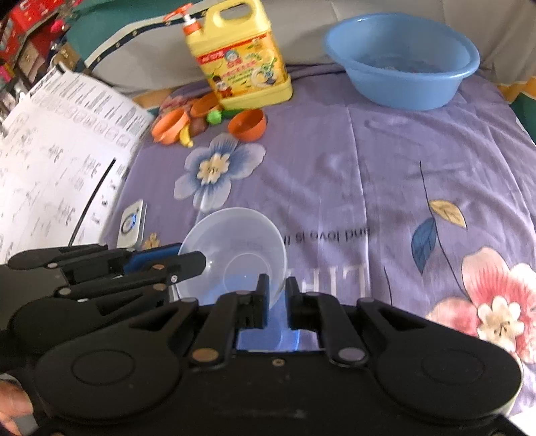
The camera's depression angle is 53°.
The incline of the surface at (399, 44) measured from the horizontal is 82°.
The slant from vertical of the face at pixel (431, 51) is 6°.
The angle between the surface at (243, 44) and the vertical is 0°.
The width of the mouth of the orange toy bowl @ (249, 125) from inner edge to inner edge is 2.3 in.
